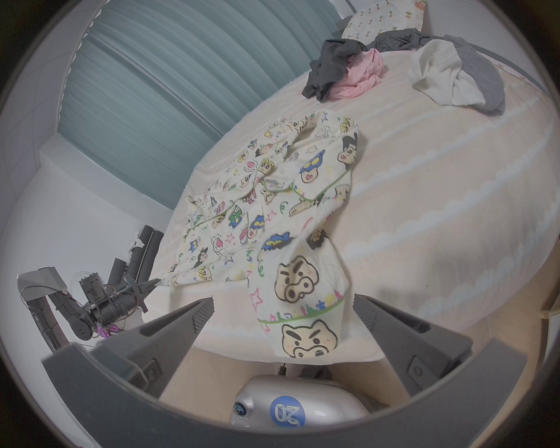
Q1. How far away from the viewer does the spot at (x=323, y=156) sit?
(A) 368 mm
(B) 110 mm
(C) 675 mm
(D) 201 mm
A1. (D)

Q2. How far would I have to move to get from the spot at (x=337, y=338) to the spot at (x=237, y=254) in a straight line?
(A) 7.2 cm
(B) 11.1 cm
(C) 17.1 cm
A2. (C)

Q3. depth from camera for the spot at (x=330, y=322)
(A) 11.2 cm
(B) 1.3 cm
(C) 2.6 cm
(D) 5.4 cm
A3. (A)

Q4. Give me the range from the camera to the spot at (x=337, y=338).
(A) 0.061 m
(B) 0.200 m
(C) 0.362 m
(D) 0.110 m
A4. (D)

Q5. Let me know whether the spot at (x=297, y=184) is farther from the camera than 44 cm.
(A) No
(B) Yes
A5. (A)

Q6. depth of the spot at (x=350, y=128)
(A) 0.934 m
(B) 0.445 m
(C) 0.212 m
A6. (C)

